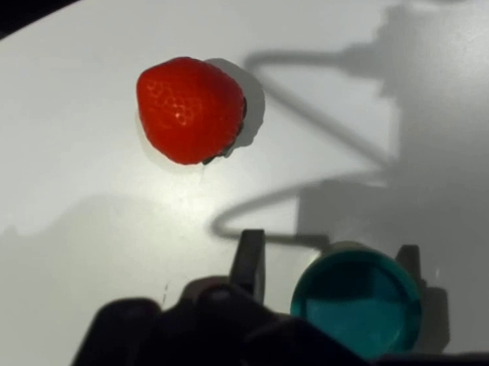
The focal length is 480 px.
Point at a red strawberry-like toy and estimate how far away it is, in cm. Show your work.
Pixel: (193, 106)
Endpoints: (139, 115), (245, 104)
Size in pixels = √((245 − 139)² + (115 − 104)²) = 107 px
Physical size ≈ 4.4 cm
Depth = focal length × physical size / size in pixels = 480 × 4.4 / 107 = 19.7 cm
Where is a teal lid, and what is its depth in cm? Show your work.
Pixel: (357, 292)
Endpoints: (308, 266), (418, 332)
Size in pixels = √((418 − 308)² + (332 − 266)²) = 128 px
Physical size ≈ 4.9 cm
Depth = focal length × physical size / size in pixels = 480 × 4.9 / 128 = 18.4 cm
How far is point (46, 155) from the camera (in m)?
0.241
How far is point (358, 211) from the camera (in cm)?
23.8
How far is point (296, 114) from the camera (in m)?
0.235
